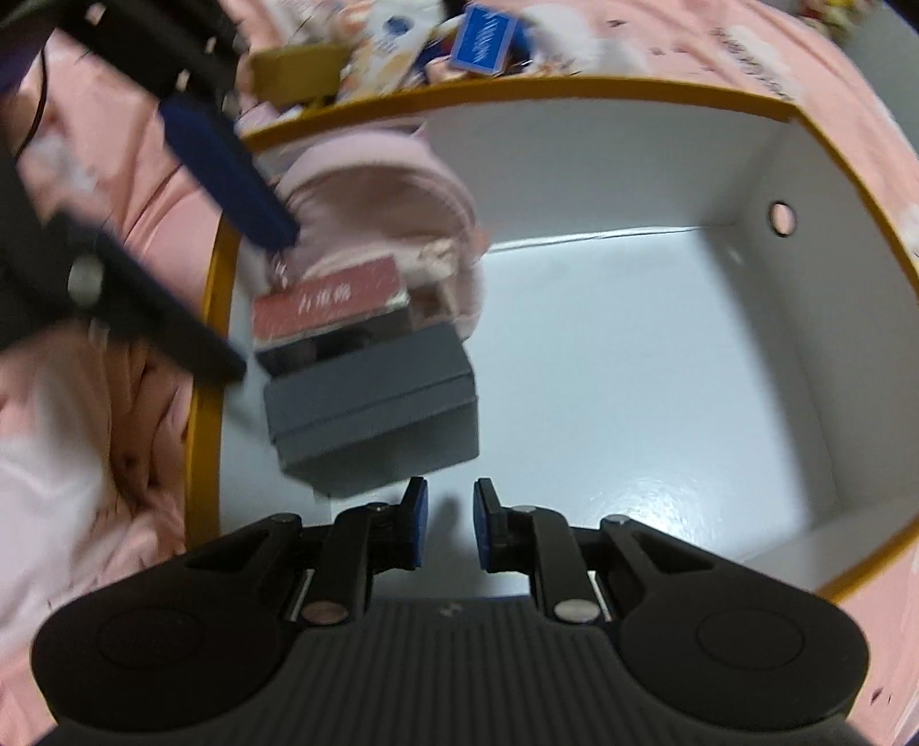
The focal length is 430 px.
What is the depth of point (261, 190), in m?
0.104
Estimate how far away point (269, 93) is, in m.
0.247
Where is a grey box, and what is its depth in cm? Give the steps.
Pixel: (378, 415)
Edge pixels: (275, 448), (474, 385)
Apparent size = sqrt((474 - 275)^2 + (448 - 385)^2) = 209 px
Physical size: about 7.1 cm
Distance from the camera = focal length * physical size / apparent size = 430 * 7.1 / 209 = 14.6 cm
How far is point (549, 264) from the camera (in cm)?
23.9
